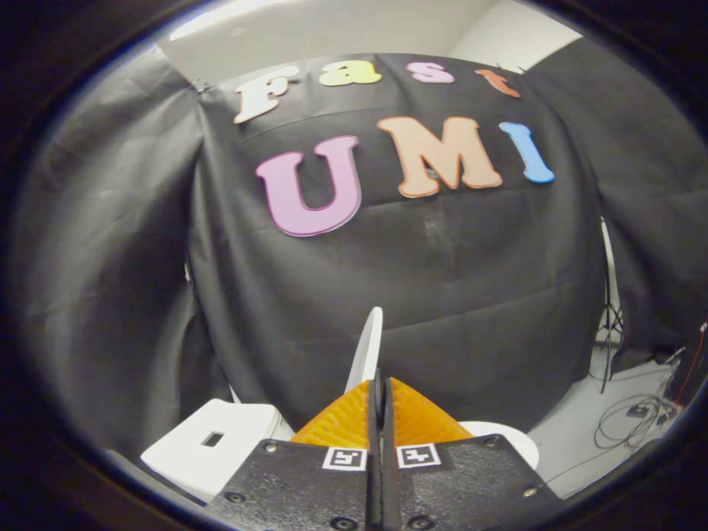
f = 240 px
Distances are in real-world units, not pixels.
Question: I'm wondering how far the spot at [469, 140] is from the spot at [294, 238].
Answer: About 63.8 centimeters

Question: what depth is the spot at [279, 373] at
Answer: About 54.8 centimeters

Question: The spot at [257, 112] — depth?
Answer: About 66.7 centimeters

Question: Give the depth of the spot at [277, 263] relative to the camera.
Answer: About 59.6 centimeters

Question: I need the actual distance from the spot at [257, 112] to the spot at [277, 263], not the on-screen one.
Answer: About 66.8 centimeters

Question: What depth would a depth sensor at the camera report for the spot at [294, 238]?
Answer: About 60.4 centimeters

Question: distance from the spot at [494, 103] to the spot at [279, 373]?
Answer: About 132.9 centimeters

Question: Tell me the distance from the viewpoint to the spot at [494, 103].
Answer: About 64.7 centimeters

